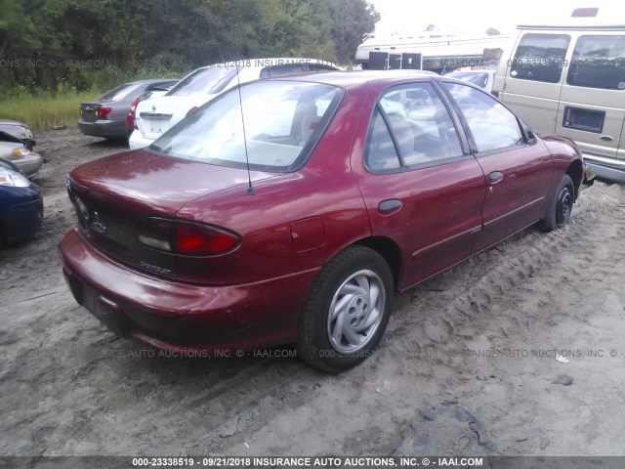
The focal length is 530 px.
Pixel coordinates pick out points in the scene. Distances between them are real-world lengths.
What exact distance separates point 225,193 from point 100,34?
76.7ft

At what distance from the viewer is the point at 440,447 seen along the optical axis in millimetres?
2514

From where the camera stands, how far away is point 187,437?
255cm

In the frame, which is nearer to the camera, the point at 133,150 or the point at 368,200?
the point at 368,200

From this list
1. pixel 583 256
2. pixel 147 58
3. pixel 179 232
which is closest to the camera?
pixel 179 232

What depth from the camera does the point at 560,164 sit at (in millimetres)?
4863

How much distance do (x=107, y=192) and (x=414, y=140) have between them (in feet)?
6.21

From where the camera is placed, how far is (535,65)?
7.46 metres

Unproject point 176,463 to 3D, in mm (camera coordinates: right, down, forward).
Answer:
(-621, 1043, 2410)

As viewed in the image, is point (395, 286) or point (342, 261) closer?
point (342, 261)

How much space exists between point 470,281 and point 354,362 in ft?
5.16

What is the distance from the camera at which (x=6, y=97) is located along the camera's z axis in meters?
16.0

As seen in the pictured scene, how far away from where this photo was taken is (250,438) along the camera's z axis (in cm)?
255

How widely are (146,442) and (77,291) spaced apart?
952 millimetres

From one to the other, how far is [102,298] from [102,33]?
23.2 metres

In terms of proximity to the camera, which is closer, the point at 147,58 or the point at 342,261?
the point at 342,261

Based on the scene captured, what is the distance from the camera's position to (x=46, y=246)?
16.5 feet

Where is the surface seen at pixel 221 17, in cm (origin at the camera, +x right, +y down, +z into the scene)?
(-407, -970, 2361)

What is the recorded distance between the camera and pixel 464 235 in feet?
12.1

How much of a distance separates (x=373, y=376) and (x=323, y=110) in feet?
5.15

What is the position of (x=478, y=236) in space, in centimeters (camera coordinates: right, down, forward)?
(121, 2, 388)

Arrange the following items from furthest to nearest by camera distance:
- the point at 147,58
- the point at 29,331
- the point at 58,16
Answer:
the point at 147,58
the point at 58,16
the point at 29,331

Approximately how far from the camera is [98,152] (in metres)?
10.5
